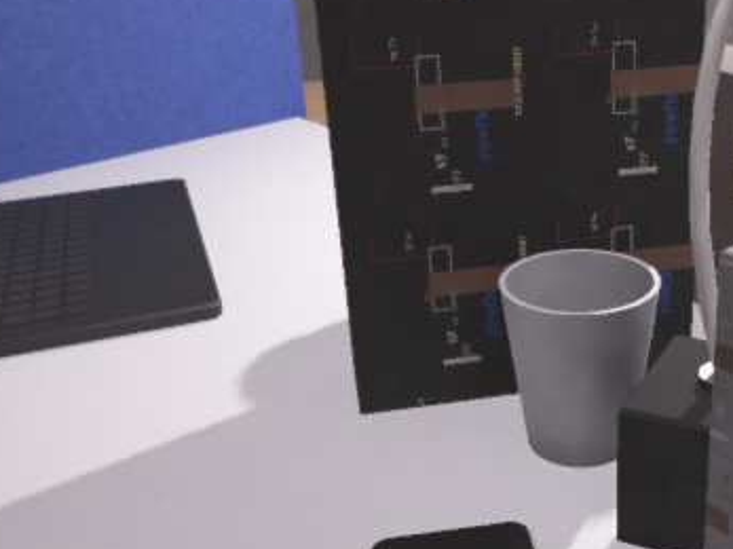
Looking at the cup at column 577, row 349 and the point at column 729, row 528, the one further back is the cup at column 577, row 349.
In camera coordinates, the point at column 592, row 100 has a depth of 20.5 inches.
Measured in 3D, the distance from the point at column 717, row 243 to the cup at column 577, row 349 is 8.4 inches.
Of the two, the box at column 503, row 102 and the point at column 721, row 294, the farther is the box at column 503, row 102.
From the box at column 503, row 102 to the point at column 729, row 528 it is 11.3 inches.
